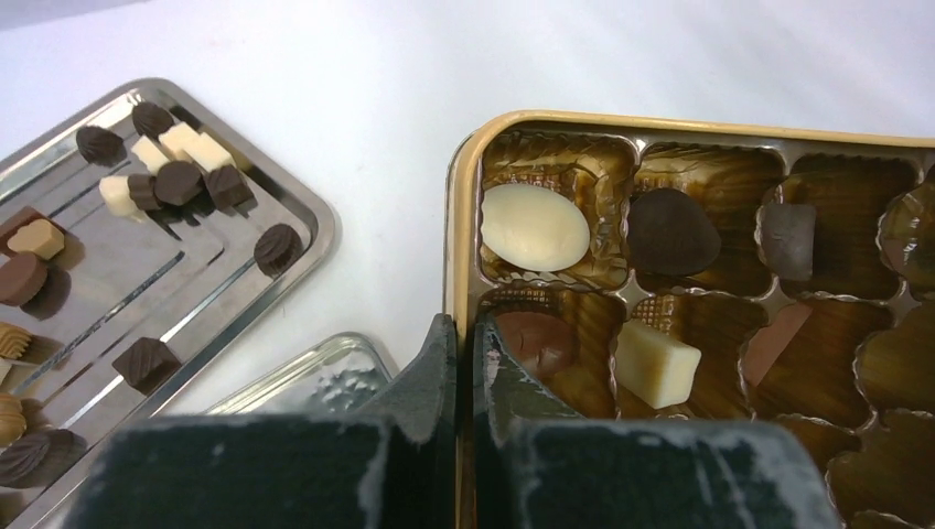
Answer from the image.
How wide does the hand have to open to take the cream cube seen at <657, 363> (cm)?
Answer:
2.8 cm
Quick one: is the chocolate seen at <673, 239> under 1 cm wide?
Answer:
No
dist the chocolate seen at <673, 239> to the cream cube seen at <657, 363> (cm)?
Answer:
4.3 cm
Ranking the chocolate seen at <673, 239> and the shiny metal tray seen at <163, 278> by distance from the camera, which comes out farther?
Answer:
The shiny metal tray
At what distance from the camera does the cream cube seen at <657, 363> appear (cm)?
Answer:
16.1 cm
